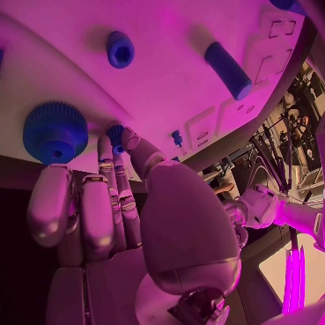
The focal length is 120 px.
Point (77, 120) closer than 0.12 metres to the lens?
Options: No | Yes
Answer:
Yes
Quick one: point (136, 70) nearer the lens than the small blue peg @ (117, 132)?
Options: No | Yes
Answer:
Yes
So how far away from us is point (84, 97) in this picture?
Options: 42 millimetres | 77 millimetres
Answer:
77 millimetres
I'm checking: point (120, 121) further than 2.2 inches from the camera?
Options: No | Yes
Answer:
Yes
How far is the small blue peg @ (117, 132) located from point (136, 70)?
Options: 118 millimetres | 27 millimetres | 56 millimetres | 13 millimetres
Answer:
56 millimetres
